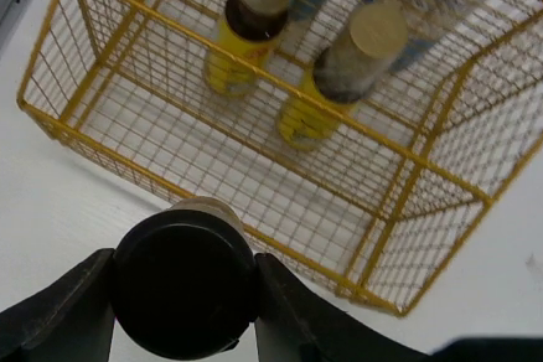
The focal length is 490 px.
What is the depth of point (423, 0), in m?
0.26
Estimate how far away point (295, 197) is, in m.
0.40
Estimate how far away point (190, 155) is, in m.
0.40
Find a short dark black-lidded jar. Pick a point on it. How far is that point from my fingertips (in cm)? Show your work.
Where the fingertips would meet: at (186, 261), depth: about 14.9 cm
Short dark black-lidded jar: at (185, 288), depth: about 13.3 cm
Ahead = object depth - fingertip depth = 13.3 - 14.9 = -1.6 cm
Right of the fingertips: about 0.0 cm
Down from the fingertips: about 0.5 cm
Total distance = sqrt(ahead^2 + right^2 + down^2) = sqrt((-1.6)^2 + 0.0^2 + 0.5^2) = 1.7 cm
